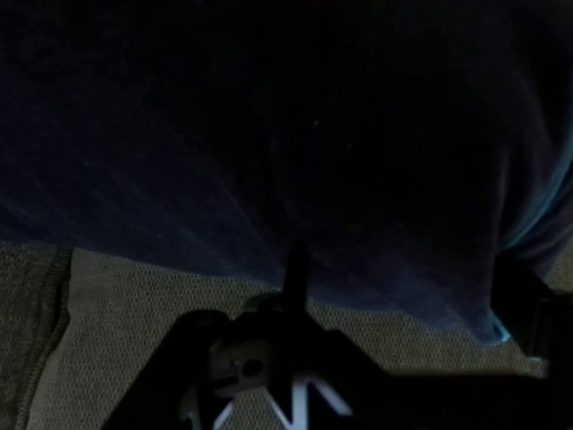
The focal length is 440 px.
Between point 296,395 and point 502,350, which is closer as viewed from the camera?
point 296,395

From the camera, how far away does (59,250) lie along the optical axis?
35.6cm

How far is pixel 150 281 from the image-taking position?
0.320 meters

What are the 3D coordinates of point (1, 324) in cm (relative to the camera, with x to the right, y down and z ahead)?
(-19.7, 7.6, 32.1)

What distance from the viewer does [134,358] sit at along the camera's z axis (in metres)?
0.309

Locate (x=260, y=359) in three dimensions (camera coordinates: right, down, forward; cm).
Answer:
(-0.7, 3.8, 11.6)

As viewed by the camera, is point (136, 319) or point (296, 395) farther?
point (136, 319)

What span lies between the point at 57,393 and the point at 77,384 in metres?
0.015

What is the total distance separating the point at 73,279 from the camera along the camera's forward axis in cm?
34.8

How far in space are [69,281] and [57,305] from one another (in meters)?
0.019

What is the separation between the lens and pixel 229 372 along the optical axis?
11.4 cm

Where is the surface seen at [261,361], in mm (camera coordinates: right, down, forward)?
(-7, 39, 117)

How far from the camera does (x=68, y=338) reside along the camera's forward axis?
0.324m

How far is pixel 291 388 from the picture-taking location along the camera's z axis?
104 mm

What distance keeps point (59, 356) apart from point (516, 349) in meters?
0.329

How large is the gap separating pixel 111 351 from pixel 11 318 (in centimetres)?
7.7

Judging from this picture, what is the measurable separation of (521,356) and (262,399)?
19.3cm

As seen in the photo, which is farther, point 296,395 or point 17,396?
point 17,396

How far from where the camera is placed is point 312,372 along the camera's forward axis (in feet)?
0.298

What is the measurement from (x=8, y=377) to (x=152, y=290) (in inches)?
4.40

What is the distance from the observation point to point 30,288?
0.336 m
